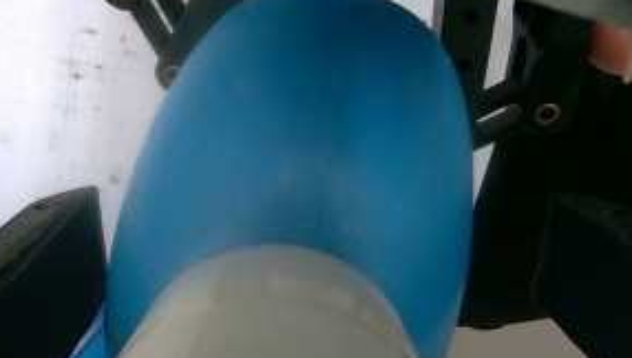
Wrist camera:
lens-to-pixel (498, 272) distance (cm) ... 46
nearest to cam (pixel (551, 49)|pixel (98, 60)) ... pixel (551, 49)
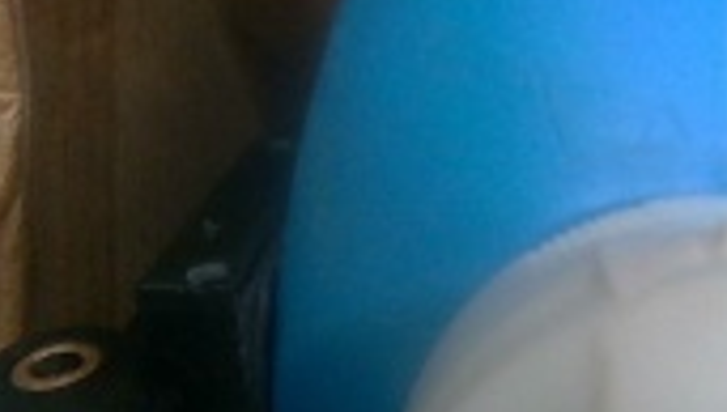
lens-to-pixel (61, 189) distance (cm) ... 8
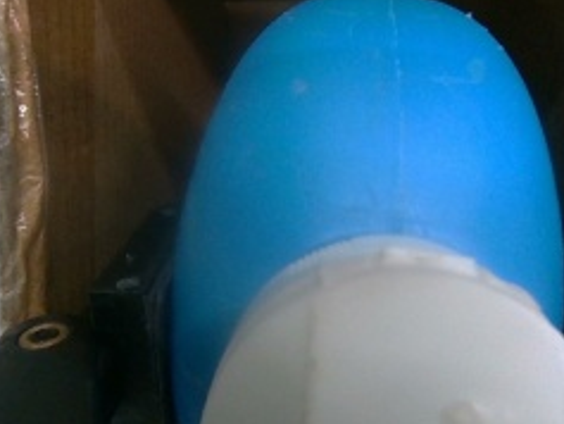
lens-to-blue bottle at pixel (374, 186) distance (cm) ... 7
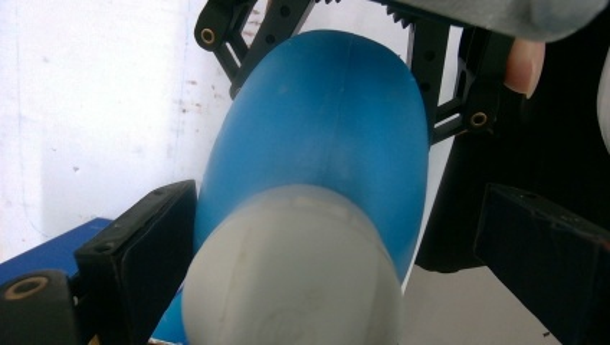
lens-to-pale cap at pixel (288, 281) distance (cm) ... 5
